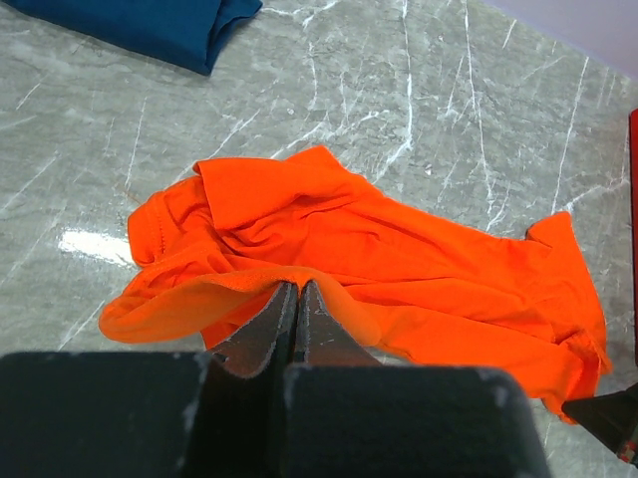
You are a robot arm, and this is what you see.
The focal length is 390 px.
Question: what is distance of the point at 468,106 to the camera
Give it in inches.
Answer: 20.0 inches, roughly.

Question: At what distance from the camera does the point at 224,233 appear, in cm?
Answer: The point at 224,233 sits about 34.5 centimetres away.

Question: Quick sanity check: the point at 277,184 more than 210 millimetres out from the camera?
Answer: yep

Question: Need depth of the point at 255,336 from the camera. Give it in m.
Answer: Around 0.090 metres.

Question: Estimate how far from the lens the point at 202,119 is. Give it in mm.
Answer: Estimated at 382 millimetres.

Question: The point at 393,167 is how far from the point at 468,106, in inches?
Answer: It's about 6.1 inches.

